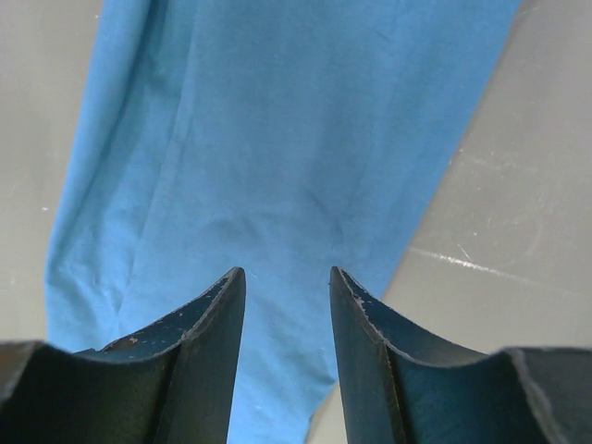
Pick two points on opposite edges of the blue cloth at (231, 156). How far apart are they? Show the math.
Real span ≈ 19.3 cm
Edge pixels: (86, 90), (410, 238)
Span in pixels = sqrt((410 - 86)^2 + (238 - 90)^2) = 356 px
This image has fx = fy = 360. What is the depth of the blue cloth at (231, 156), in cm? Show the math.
Depth = focal length * real span / span in pixels = 360 * 19.3 / 356 = 19.5 cm
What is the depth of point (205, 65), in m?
0.185
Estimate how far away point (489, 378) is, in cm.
3.7
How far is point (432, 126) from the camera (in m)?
0.176
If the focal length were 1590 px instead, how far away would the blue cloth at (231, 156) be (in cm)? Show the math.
Depth = focal length * real span / span in pixels = 1590 * 19.3 / 356 = 86.2 cm
